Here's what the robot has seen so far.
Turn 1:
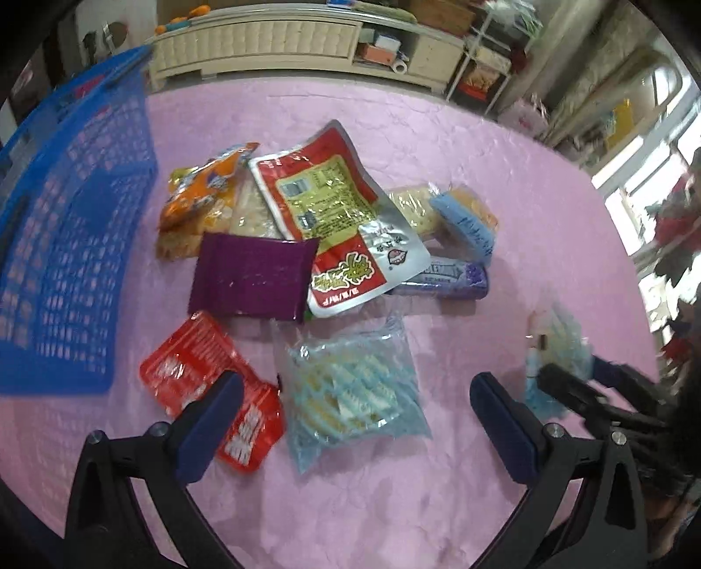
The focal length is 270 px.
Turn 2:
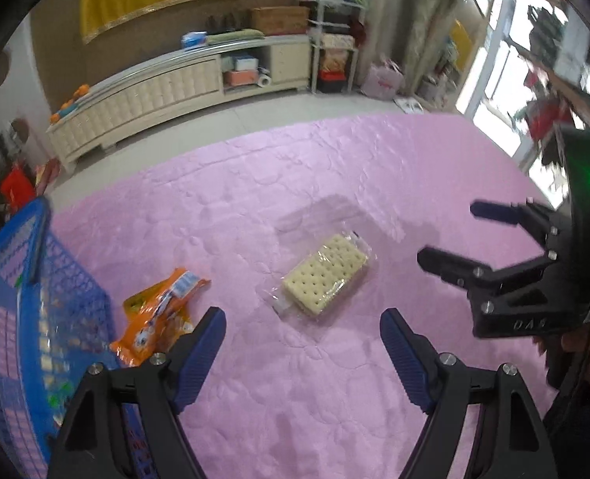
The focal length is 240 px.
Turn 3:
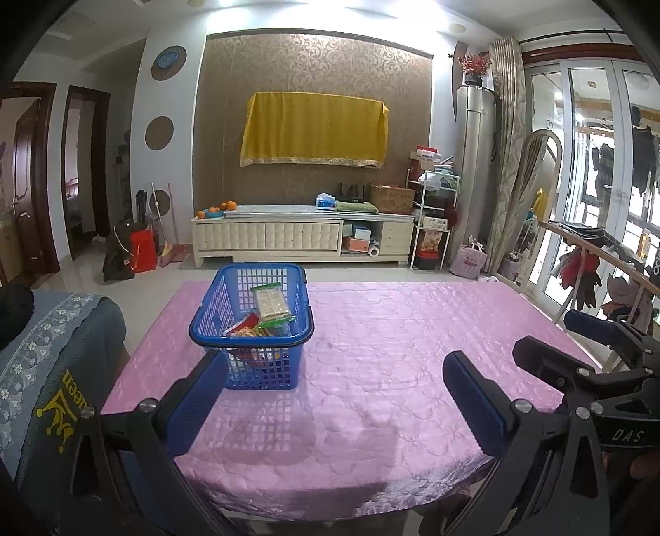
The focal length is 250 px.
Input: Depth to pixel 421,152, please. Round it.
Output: 184 cm
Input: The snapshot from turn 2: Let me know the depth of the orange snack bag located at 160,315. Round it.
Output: 16 cm
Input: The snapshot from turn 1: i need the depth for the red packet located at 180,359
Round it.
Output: 12 cm
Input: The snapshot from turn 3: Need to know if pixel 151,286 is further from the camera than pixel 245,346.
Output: yep
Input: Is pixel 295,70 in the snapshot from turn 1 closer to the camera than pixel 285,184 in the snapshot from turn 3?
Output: yep
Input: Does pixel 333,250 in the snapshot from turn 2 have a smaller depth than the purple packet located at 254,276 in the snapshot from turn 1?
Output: nope
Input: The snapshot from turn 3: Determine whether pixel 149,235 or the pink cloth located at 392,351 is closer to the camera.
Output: the pink cloth located at 392,351
